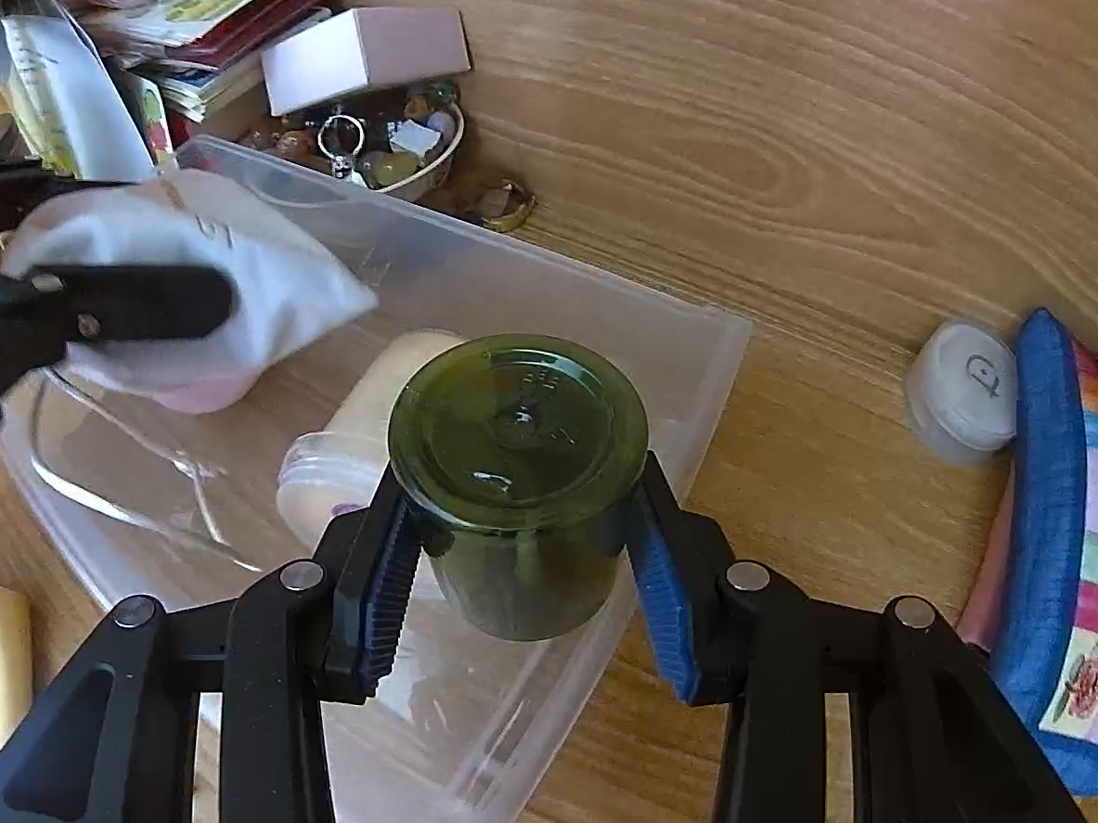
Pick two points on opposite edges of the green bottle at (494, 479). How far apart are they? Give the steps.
Actual size ≈ 4.1 cm
Edges: (390, 454), (619, 511)
Apparent size = √((619 - 390)² + (511 - 454)²) = 236 px
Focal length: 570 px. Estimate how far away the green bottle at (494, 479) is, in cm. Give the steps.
Depth = focal length × actual size / apparent size = 570 × 4.1 / 236 = 9.9 cm
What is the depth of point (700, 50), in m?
0.21
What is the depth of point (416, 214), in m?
0.19
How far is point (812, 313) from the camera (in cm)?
25.9
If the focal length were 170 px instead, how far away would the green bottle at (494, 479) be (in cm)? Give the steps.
Depth = focal length × actual size / apparent size = 170 × 4.1 / 236 = 3.0 cm
